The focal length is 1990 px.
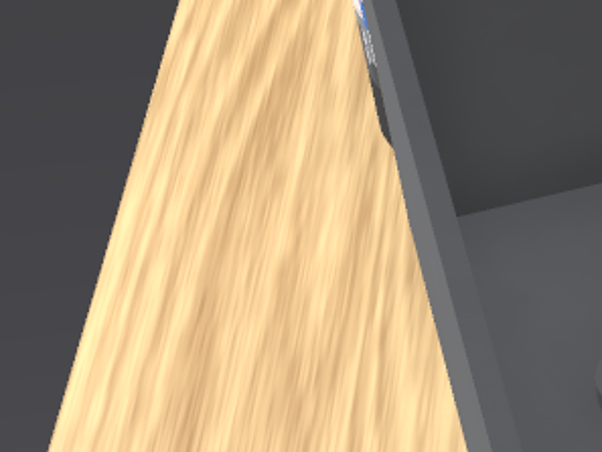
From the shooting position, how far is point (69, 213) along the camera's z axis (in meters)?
2.01

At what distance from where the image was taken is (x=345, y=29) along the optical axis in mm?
1032

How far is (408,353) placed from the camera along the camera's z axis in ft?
2.87

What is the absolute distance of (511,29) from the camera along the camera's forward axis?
2.774 feet
